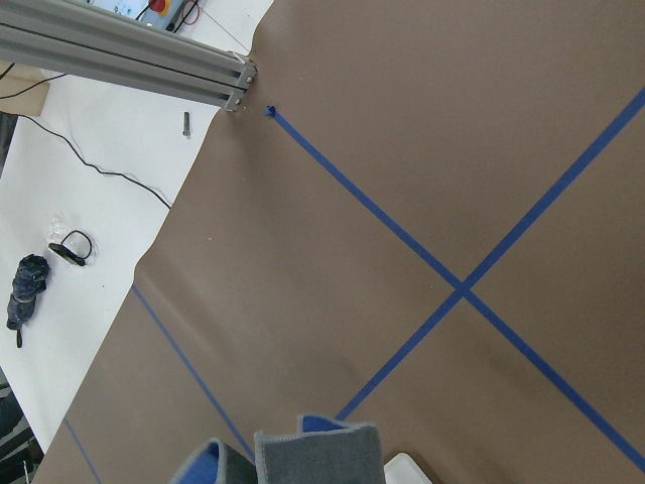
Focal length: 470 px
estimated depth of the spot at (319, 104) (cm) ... 55.9
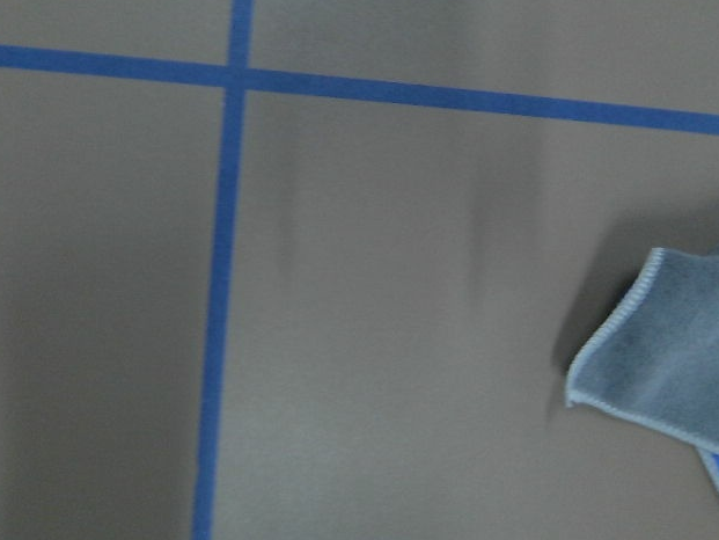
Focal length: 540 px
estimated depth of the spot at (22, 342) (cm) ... 26.0
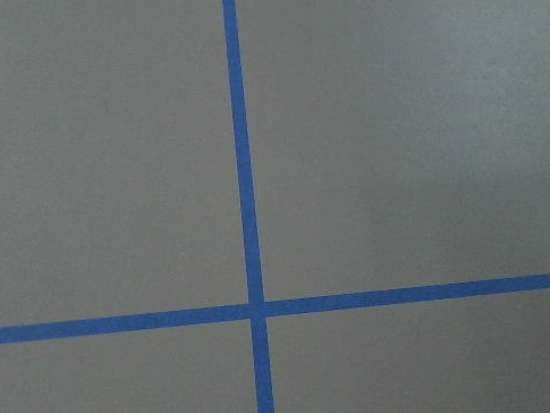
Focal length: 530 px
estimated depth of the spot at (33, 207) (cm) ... 36.0
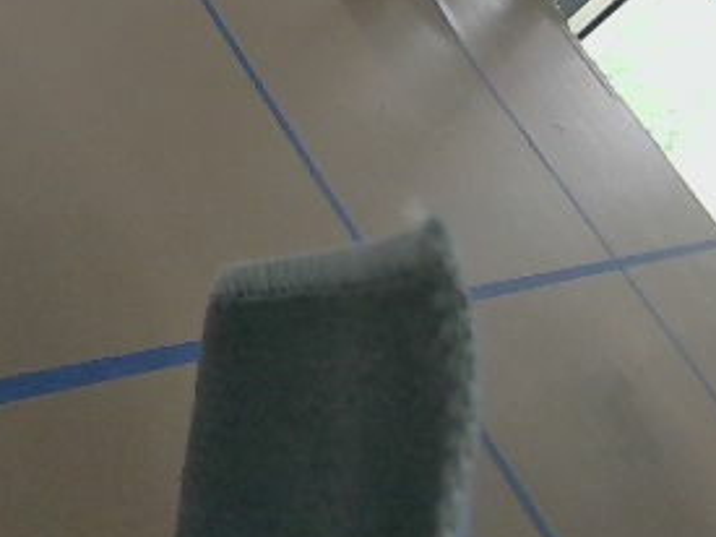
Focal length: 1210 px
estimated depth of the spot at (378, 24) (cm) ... 102.2
